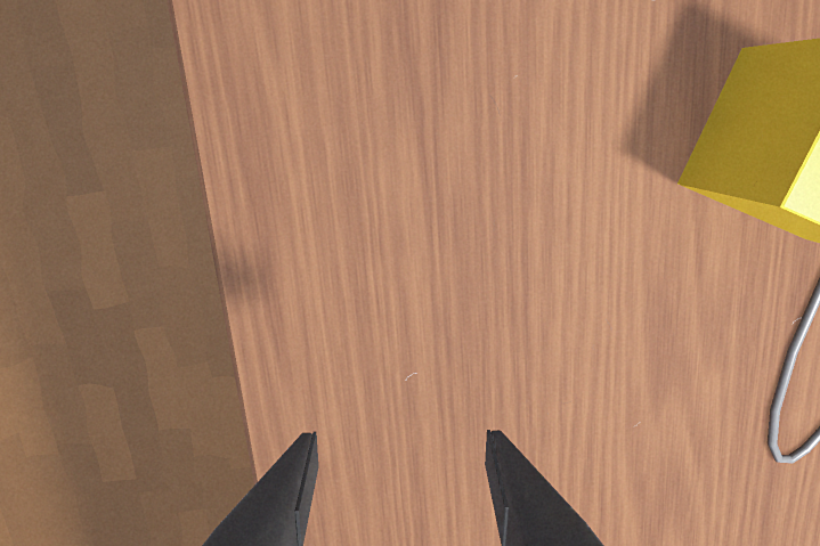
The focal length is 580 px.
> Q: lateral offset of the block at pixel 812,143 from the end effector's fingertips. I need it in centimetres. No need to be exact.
Roughly 13 centimetres to the right.
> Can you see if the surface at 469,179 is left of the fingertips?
no
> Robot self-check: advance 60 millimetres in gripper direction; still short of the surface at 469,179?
yes
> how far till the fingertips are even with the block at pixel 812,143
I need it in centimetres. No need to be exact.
That'd be 6 centimetres.
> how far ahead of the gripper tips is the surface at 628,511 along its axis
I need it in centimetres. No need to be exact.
Approx. 10 centimetres.
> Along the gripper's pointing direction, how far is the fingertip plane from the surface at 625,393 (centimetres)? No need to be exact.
Roughly 10 centimetres ahead of the tips.
